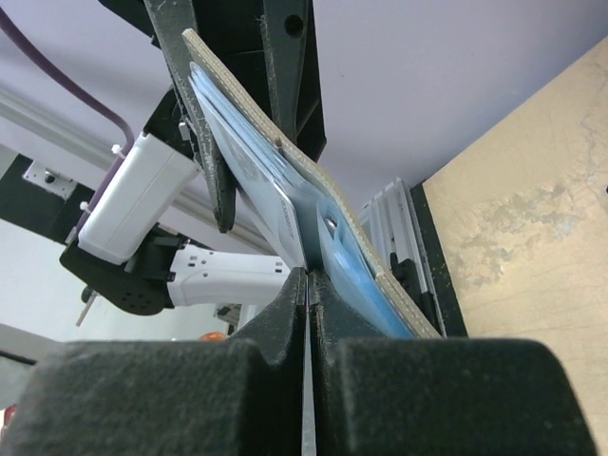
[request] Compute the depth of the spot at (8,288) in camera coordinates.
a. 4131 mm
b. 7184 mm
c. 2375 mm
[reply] c
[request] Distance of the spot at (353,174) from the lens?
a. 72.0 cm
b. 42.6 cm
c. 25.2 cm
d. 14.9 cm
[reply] a
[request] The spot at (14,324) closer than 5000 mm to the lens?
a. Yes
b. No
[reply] a
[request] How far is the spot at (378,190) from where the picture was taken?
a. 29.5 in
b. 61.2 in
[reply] a
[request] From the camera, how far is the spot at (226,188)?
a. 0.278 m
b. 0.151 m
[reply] b
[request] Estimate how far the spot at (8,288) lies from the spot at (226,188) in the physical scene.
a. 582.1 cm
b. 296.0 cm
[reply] b
